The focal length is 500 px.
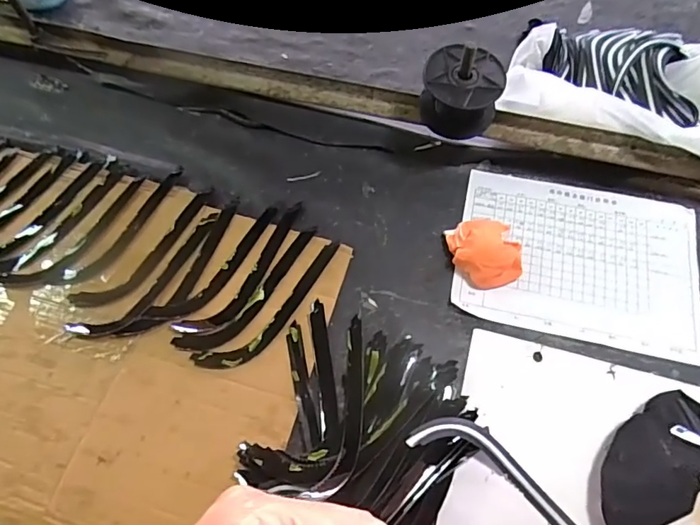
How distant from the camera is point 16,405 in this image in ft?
1.815

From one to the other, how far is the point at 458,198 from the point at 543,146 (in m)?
0.129

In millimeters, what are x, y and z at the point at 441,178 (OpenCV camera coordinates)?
(125, -114, 682)

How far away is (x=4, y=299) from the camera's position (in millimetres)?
614

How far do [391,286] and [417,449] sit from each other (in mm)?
196

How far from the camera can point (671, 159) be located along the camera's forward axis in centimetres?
62.9

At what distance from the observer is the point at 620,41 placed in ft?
2.377

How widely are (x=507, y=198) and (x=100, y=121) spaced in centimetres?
59.5

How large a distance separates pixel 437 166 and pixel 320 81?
19.8 centimetres

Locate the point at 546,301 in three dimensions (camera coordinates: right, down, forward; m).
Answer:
(0.237, 0.047, 0.600)

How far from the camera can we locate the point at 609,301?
0.599 metres

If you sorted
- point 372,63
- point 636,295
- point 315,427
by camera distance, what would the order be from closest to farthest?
1. point 315,427
2. point 636,295
3. point 372,63

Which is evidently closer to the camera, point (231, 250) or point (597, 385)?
point (597, 385)

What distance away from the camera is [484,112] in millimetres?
630

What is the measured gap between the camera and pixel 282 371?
1.843 ft

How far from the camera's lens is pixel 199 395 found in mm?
554

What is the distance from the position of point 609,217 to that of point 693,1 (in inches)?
19.65

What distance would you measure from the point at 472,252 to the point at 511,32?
1.450 feet

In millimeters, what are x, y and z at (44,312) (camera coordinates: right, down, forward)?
(-361, 59, 605)

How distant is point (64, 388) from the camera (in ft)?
1.851

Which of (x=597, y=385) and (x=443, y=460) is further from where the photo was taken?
(x=597, y=385)

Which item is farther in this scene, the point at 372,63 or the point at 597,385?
the point at 372,63

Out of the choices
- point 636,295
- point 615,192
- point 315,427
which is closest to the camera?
point 315,427
